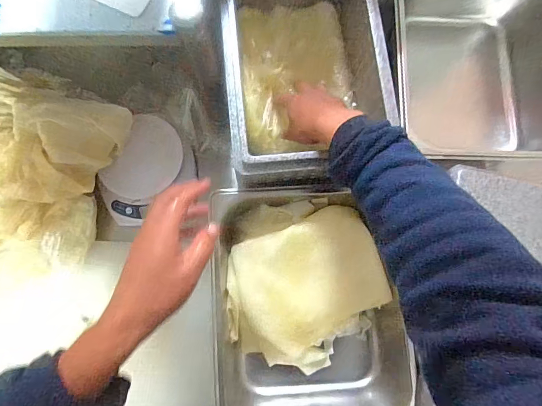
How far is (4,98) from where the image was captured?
508 mm

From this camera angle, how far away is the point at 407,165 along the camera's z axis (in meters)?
0.355

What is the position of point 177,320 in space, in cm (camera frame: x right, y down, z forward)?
(-15.5, 19.4, 61.1)

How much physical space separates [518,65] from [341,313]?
0.538 m

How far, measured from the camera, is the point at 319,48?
1.927 feet

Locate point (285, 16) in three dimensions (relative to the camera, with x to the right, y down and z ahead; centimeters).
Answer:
(2.5, -31.1, 59.5)

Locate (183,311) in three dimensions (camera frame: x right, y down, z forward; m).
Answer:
(-0.147, 0.182, 0.615)

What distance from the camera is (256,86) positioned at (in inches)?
21.84

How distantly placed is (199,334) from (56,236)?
10.75 inches

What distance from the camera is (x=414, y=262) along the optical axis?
33.0 centimetres

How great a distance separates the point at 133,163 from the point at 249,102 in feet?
0.700

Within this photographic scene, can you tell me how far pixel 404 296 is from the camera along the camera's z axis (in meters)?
0.344

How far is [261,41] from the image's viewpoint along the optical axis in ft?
1.878

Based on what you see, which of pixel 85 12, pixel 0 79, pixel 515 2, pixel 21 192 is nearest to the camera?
pixel 85 12

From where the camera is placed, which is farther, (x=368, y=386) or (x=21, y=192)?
(x=368, y=386)

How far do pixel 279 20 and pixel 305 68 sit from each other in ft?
0.314

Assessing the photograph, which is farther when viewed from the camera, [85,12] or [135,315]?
[85,12]

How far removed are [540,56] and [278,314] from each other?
2.018ft

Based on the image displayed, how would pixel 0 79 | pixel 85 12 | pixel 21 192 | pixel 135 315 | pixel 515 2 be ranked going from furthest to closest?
pixel 515 2 → pixel 0 79 → pixel 21 192 → pixel 85 12 → pixel 135 315

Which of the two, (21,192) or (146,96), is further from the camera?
(146,96)

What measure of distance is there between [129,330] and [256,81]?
1.310 feet

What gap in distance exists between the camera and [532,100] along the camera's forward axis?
0.637 m

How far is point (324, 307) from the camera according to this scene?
539 mm
